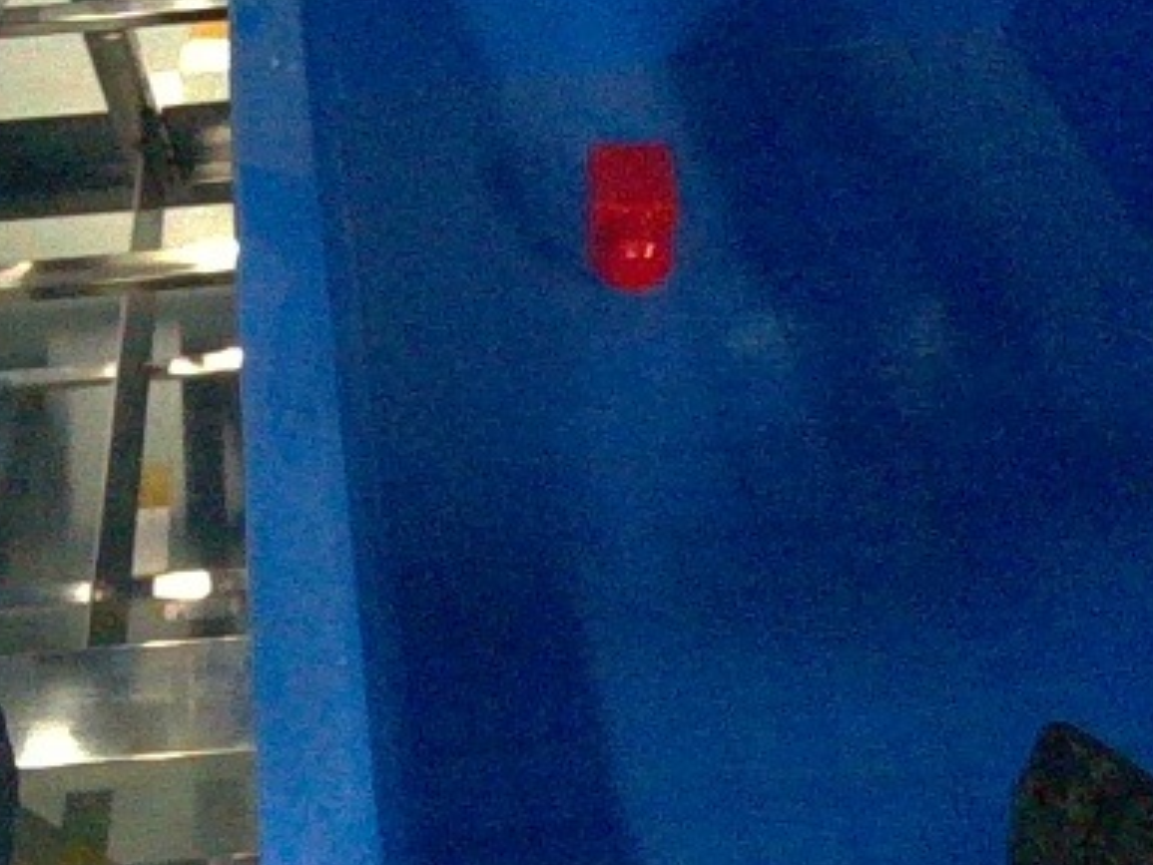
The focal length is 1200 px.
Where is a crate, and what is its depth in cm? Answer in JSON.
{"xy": [324, 633], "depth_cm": 19.3}
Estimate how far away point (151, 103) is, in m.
1.128
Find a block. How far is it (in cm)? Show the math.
Pixel: (630, 219)
Edges: (631, 142), (631, 291)
Apparent span = 291 - 142 = 149 px
Real span ≈ 5.9 cm
Distance = focal length × real span / apparent span = 1200 × 5.9 / 149 = 47.5 cm
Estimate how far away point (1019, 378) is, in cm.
43.5
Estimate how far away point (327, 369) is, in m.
0.226
